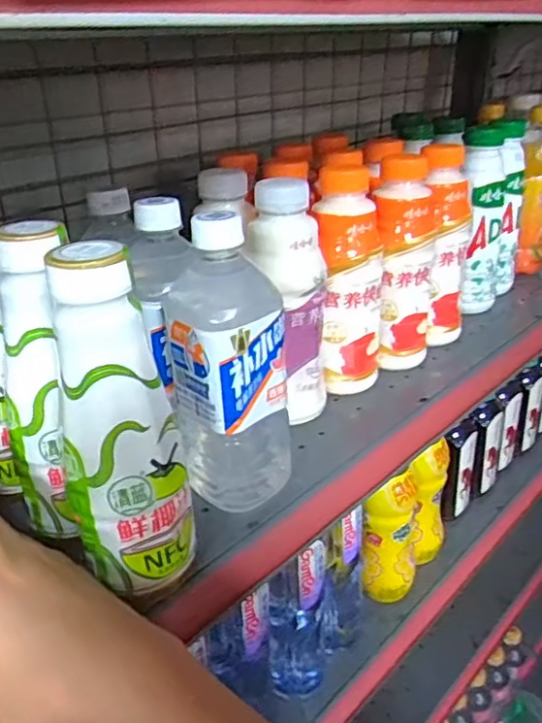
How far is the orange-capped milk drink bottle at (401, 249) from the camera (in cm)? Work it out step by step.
Edges: (402, 153), (409, 370)
Actual size: about 20.1 cm
Size in the image = sqrt((409 - 402)^2 + (370 - 153)^2) = 217 px
Focal length: about 600 px
Distance from the camera = focal length * actual size / size in the image = 600 * 20.1 / 217 = 55.6 cm
